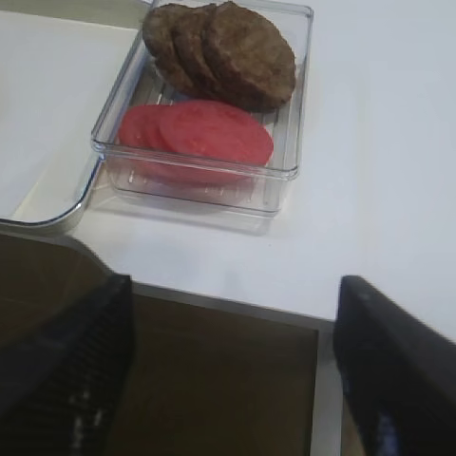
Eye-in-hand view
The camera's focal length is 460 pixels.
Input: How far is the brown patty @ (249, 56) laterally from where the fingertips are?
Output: 11 millimetres to the right
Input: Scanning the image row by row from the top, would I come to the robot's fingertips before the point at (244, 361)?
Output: yes
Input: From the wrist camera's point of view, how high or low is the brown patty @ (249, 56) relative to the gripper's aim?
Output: 48 millimetres up
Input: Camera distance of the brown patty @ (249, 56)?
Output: about 365 millimetres
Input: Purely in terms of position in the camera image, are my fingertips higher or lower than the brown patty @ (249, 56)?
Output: lower
